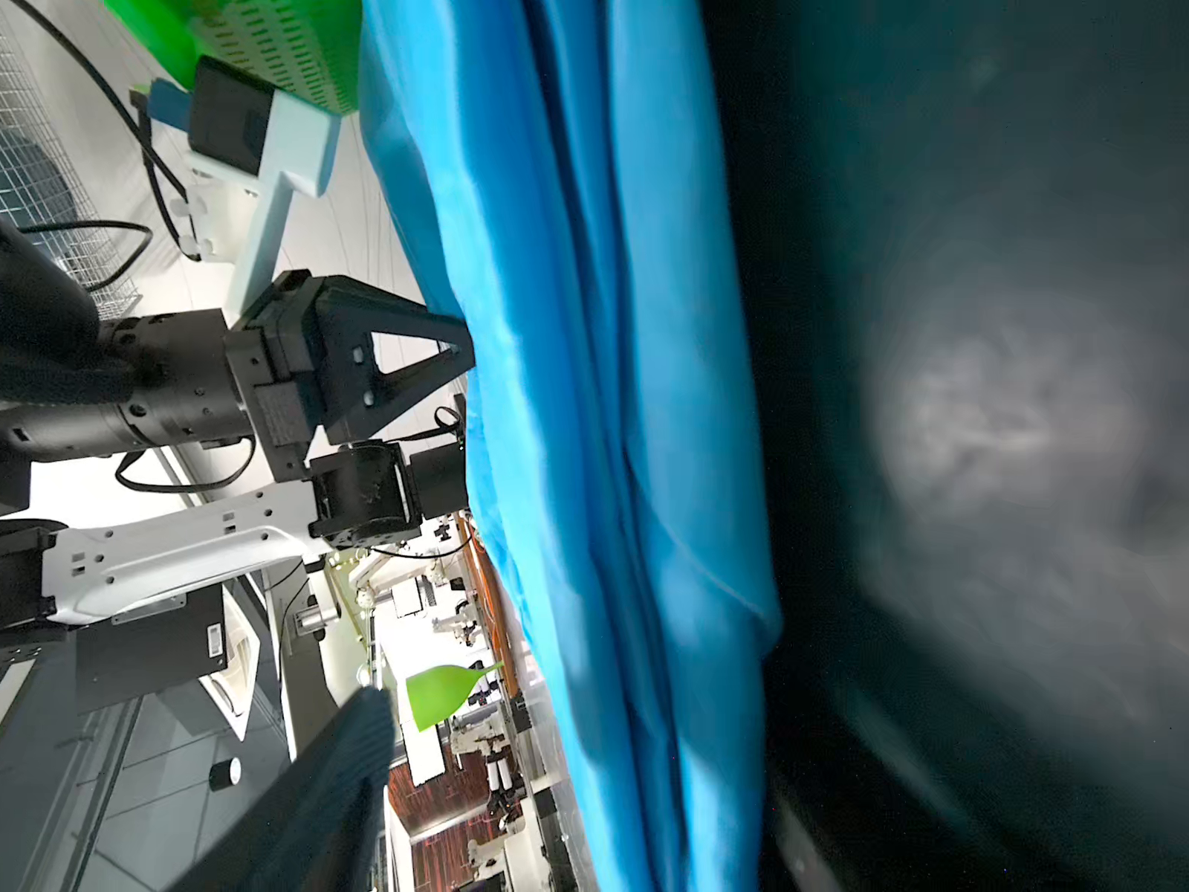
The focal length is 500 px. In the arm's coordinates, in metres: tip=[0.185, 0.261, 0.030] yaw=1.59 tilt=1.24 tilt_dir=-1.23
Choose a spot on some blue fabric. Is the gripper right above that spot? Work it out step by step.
Blue fabric: pixel (543, 128)
Going straight down, the gripper lands at: (559, 728)
Error right in the picture ≈ -0.029 m
Error up in the picture ≈ 0.087 m
Picture right, in the arm's axes = (cos(yaw), sin(yaw)) = (cos(1.59), sin(1.59)) = (-0.019, 1.000)
Picture up, in the arm's axes = (-sin(yaw), cos(yaw)) = (-1.000, -0.019)
Move = error right × picture right + error up × picture up = -0.029 × (-0.019, 1.000) + 0.087 × (-1.000, -0.019) = (-0.086, -0.031) m
Goal = tip + move = (0.185, 0.261) + (-0.086, -0.031) = (0.099, 0.230) m
Length of the move = √((-0.086)² + (-0.031)²) = 0.091 m
Lined up (within 0.02 m)? 0.091 ≥ 0.02, so no
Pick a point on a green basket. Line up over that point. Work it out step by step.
Green basket: pixel (290, 41)
Going straight down, the gripper lands at: (559, 728)
Error right in the picture ≈ -0.216 m
Error up in the picture ≈ 0.073 m
Picture right, in the arm's axes = (cos(yaw), sin(yaw)) = (cos(1.59), sin(1.59)) = (-0.019, 1.000)
Picture up, in the arm's axes = (-sin(yaw), cos(yaw)) = (-1.000, -0.019)
Move = error right × picture right + error up × picture up = -0.216 × (-0.019, 1.000) + 0.073 × (-1.000, -0.019) = (-0.069, -0.217) m
Goal = tip + move = (0.185, 0.261) + (-0.069, -0.217) = (0.116, 0.044) m
Length of the move = √((-0.069)² + (-0.217)²) = 0.228 m
Already lined up (within 0.02 m)? 0.228 ≥ 0.02, so no
